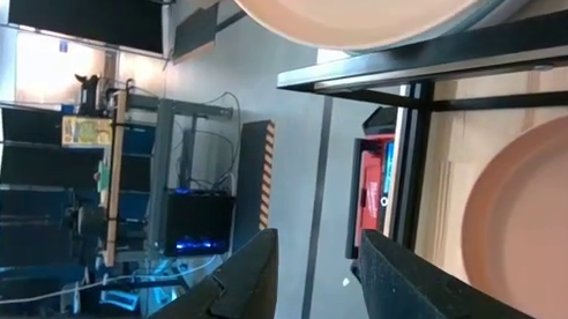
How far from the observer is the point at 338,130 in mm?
1887

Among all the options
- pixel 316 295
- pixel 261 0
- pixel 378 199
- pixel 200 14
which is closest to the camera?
pixel 261 0

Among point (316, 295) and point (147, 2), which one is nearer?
point (316, 295)

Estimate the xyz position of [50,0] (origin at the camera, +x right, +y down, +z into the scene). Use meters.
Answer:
(-2.666, -1.806, 4.369)

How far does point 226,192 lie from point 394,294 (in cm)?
295.1

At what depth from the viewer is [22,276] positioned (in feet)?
10.564

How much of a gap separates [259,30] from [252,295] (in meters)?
2.883

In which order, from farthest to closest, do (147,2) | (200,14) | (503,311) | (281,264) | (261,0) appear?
1. (147,2)
2. (200,14)
3. (281,264)
4. (261,0)
5. (503,311)

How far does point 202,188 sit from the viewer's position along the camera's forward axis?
309.5 centimetres

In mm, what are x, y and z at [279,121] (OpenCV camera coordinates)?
(-26, -237, 2415)

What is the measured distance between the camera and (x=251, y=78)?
282.7 centimetres

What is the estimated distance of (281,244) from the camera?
2.284 metres

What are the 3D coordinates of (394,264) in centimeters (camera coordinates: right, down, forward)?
(2.4, 2.3, 7.9)

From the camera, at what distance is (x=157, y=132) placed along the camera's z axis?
9.616 ft

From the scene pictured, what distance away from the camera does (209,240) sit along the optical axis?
2832 mm

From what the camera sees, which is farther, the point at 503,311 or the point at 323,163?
the point at 323,163

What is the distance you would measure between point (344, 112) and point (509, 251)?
63.01 inches

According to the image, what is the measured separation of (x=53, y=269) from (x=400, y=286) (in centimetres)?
390.9

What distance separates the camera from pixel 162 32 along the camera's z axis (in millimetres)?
4933

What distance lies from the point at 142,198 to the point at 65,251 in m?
1.172

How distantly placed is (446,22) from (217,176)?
10.233ft

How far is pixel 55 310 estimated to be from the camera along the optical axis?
10.246ft

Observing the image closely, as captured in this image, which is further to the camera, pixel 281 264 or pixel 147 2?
pixel 147 2
